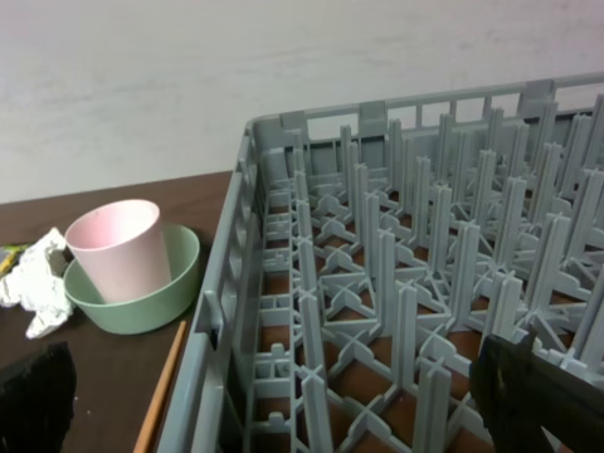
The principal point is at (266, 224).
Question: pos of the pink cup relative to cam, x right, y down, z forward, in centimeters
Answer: -9.9, 2.5, 30.8

